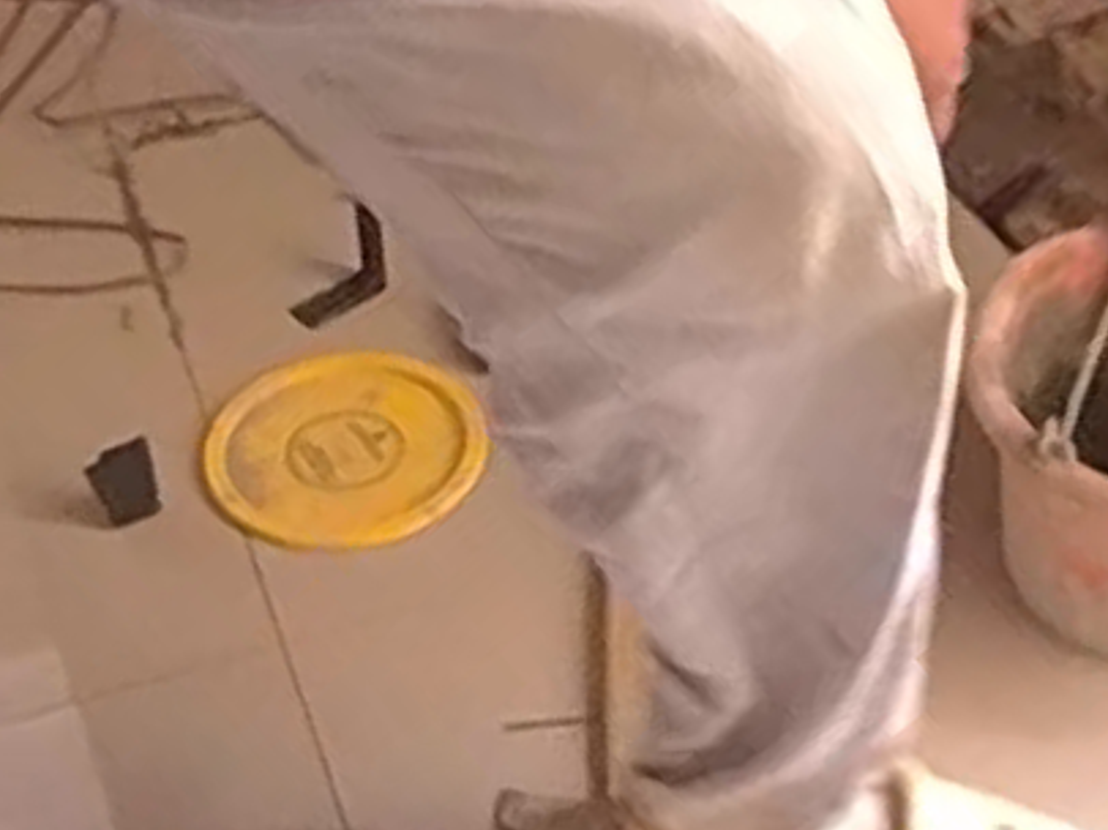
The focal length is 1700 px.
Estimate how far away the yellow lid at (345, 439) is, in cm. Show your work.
Opposite edges: (198, 452), (492, 452)
True span ≈ 20.1 cm
Span in the image = 492 - 198 = 294 px
Distance from the camera = focal length * true span / span in the image = 1700 * 20.1 / 294 = 116.2 cm
